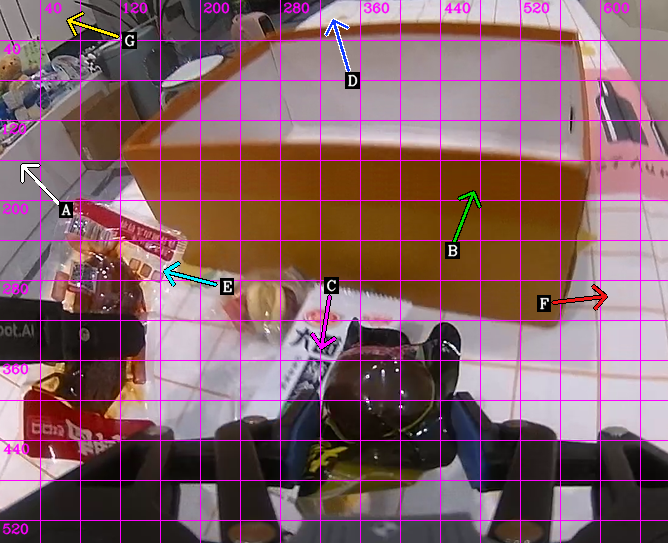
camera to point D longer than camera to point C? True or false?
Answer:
True.
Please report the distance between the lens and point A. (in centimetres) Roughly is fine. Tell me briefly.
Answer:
Somewhere near 132 centimetres.
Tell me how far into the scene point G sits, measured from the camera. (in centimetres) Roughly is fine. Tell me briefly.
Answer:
Estimated at 159 centimetres.
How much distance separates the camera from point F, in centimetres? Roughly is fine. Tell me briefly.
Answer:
The camera is 25 centimetres from point F.
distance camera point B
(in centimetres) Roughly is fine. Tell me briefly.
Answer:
20 centimetres or so.
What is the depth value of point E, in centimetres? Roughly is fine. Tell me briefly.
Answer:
Roughly 22 centimetres.
